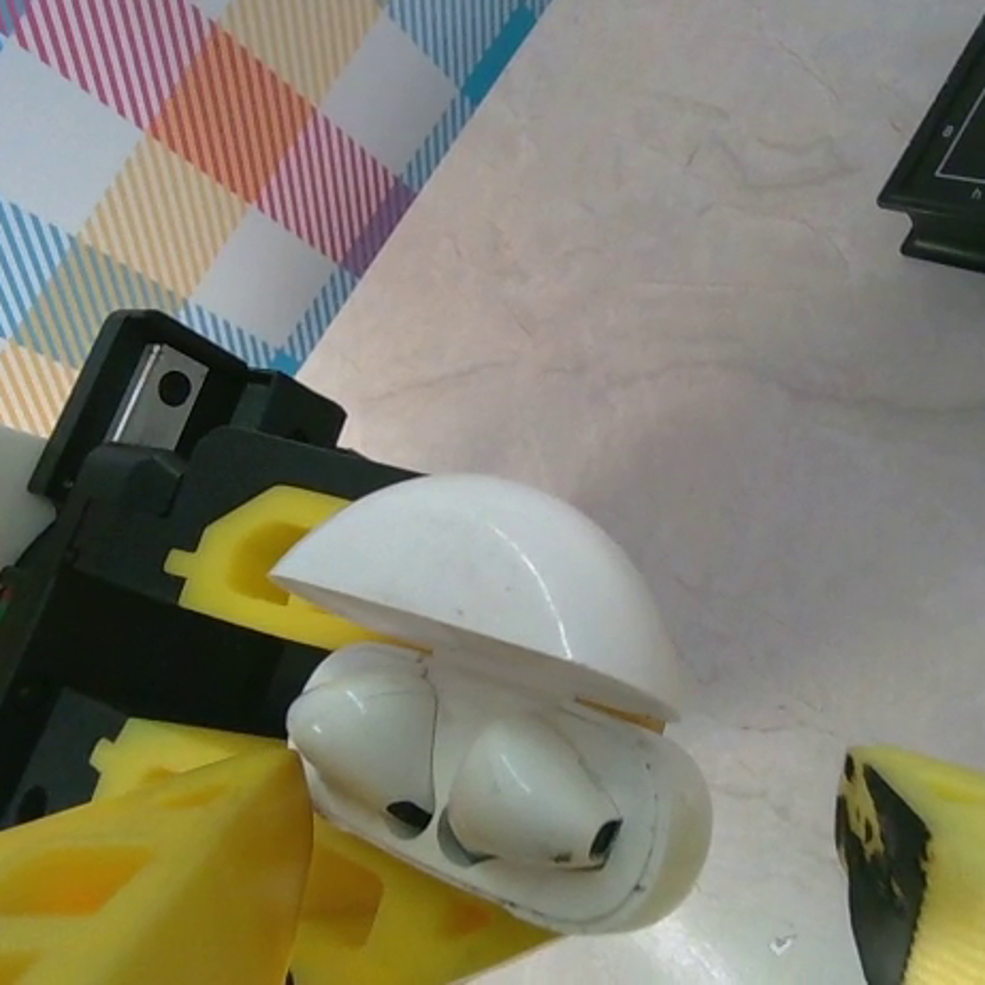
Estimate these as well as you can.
**sideways offset the raised lid vs gripper
Tell me briefly.**
About 0.009 m to the left, I think.

**Depth to the case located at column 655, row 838, please. Tell me briefly.**
Approximately 0.077 m.

**In the wrist-mounted camera's picture, how far above or below the tool's aim does the raised lid appear? Tell me briefly.**
Moving 0.031 m up aligns it.

**How far left/right must the TCP travel to sit in line with the case? Tell me briefly.**
Approximately 0.007 m to the right.

**What's the range from the camera to the raised lid? Tell me briefly.**
Its depth is about 0.077 m.

